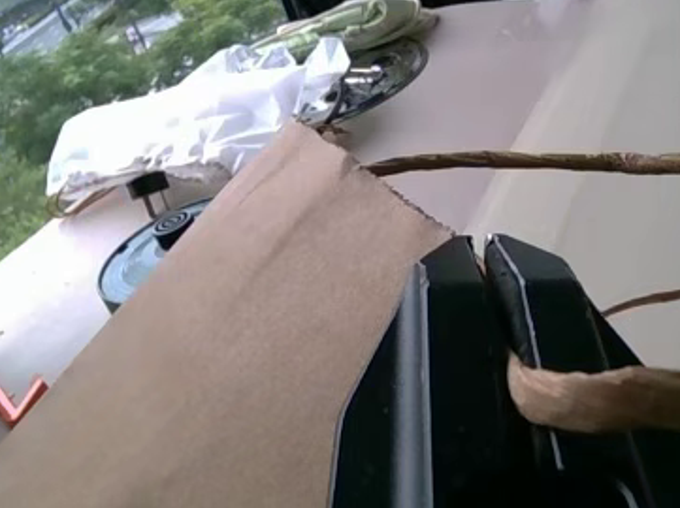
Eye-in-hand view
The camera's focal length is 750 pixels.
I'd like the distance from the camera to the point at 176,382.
14 cm.

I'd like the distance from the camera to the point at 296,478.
11 cm.

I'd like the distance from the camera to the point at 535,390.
6 cm.

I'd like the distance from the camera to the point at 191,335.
15 cm.

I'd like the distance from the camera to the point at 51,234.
60 cm.

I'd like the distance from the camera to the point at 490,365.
7 cm.

